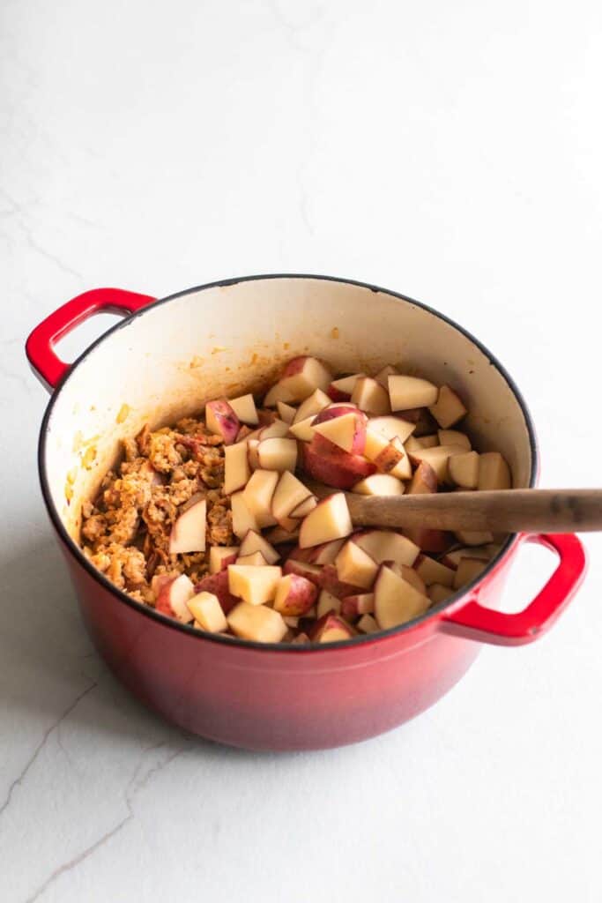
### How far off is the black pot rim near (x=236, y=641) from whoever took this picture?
~838 millimeters

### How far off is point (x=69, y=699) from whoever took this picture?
~982 millimeters

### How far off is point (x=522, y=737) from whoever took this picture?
~986 millimeters

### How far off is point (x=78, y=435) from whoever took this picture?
~986 millimeters

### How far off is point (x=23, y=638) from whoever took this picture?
~1006 millimeters

